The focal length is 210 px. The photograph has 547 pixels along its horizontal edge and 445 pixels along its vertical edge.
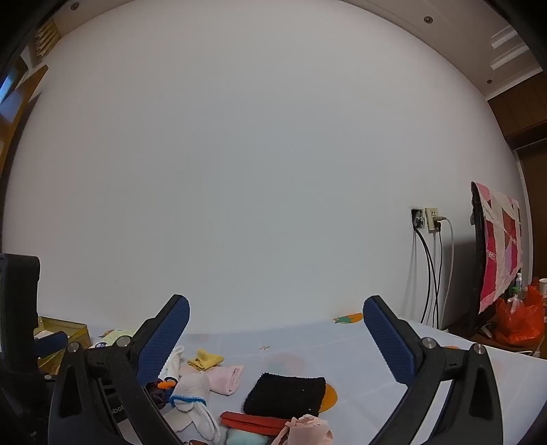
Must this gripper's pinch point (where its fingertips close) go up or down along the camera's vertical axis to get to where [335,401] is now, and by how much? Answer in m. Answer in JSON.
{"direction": "down", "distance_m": 0.175}

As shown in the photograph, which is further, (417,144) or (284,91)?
(417,144)

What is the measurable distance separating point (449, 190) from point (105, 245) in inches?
48.00

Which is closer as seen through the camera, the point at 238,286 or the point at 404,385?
the point at 404,385

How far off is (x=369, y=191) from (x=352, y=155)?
0.11 m

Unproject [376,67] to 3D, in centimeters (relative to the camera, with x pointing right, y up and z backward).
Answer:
(43.6, 72.3, -60.9)

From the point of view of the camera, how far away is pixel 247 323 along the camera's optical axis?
0.47 metres

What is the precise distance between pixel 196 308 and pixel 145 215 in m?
0.25

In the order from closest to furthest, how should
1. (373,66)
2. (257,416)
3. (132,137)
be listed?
(257,416) → (132,137) → (373,66)

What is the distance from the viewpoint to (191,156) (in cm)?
45.9

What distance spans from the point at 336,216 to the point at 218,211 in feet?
0.97

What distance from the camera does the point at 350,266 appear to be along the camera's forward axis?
0.54 m

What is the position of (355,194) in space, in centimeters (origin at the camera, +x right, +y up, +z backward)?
(22.1, 11.3, -54.7)

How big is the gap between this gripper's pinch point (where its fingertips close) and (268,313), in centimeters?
38.8

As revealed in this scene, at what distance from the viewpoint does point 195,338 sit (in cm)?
41.8

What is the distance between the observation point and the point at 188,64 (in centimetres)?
45.7

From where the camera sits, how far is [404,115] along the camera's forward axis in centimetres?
61.7

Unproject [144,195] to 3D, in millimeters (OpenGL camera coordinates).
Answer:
(-317, 96, -433)

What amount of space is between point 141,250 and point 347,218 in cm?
52.9

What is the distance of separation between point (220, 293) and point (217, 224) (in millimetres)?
161

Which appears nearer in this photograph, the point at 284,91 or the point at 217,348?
the point at 217,348

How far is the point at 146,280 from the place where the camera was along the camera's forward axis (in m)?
0.43

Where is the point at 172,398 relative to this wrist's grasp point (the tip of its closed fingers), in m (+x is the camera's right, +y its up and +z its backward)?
(-0.118, -0.149, -0.034)

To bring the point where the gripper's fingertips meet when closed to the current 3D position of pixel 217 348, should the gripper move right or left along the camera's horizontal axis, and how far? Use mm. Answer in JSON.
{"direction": "left", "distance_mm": 118}

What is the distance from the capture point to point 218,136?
47.4 cm

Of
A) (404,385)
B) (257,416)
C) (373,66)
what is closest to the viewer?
(257,416)

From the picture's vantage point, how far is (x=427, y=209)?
2.012 ft
